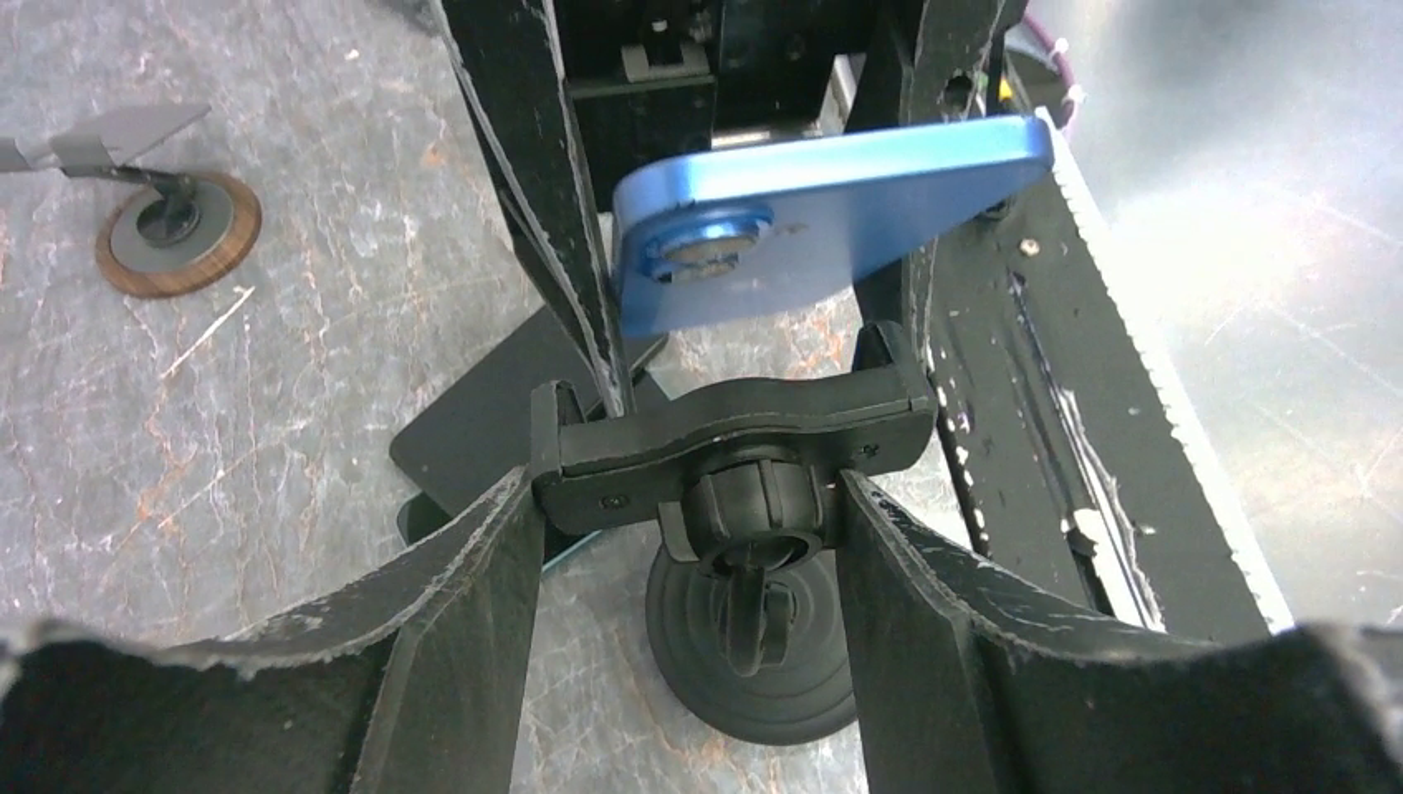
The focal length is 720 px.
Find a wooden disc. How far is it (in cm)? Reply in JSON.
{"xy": [217, 260], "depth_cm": 41.7}
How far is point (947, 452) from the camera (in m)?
0.366
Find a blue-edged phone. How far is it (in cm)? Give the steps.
Position in the image: (761, 224)
Edges: (614, 255), (1037, 179)
Span in the image = √((1037 − 614)² + (255 − 179)²) = 430 px
Physical span ≈ 6.9 cm
Depth = focal length × physical span ÷ span in the image = 720 × 6.9 ÷ 430 = 11.6 cm
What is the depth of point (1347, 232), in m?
0.417
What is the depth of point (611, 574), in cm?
33.9
